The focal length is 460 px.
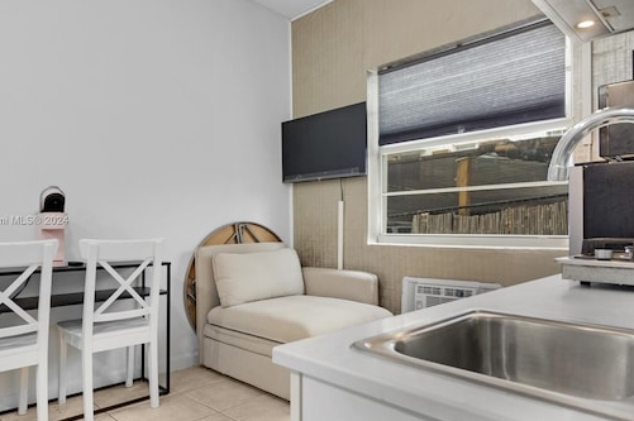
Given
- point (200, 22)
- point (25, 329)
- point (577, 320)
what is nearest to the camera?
point (577, 320)

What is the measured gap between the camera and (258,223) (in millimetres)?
3877

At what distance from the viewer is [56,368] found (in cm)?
274

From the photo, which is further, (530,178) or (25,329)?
(530,178)

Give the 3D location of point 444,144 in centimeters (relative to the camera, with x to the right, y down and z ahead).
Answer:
(90, -46, 323)

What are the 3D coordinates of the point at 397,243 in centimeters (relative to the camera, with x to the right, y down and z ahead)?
(61, 25, 343)

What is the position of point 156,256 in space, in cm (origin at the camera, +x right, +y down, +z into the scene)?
(-93, 26, 262)

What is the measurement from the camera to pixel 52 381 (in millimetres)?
2716

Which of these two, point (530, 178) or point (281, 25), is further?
point (281, 25)

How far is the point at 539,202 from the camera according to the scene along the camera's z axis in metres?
2.73

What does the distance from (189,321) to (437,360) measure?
2.76 meters

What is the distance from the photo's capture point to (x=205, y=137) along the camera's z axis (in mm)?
3535

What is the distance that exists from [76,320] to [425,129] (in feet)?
8.48

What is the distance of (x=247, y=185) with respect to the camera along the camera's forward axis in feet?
12.5

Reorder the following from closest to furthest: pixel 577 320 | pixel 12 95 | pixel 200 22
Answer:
pixel 577 320 → pixel 12 95 → pixel 200 22

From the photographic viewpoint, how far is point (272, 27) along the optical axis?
4.04 metres

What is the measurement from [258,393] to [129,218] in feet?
4.76

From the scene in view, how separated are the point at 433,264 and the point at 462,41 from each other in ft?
4.85

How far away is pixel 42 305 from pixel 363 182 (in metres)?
2.28

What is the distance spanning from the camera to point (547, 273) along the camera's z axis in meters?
2.59

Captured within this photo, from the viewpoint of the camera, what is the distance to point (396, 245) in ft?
10.9

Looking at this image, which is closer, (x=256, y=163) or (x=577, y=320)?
(x=577, y=320)

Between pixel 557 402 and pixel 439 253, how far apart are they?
253 centimetres
